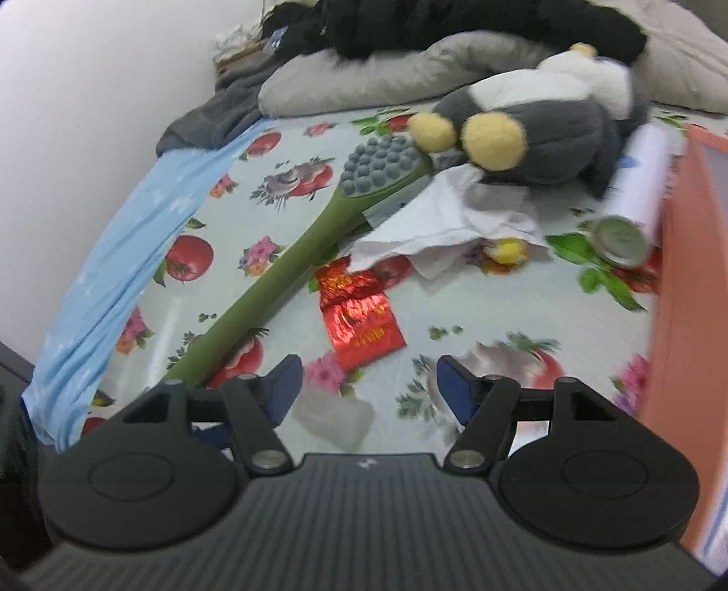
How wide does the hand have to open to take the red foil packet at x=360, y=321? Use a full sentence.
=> To grasp the red foil packet at x=360, y=321, the gripper must open about 0.058 meters.
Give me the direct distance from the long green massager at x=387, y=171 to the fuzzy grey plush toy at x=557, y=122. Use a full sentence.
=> From the long green massager at x=387, y=171 to the fuzzy grey plush toy at x=557, y=122 it is 0.173 meters.
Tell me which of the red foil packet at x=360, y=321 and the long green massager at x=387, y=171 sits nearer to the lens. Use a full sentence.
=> Out of the red foil packet at x=360, y=321 and the long green massager at x=387, y=171, closest to the camera is the red foil packet.
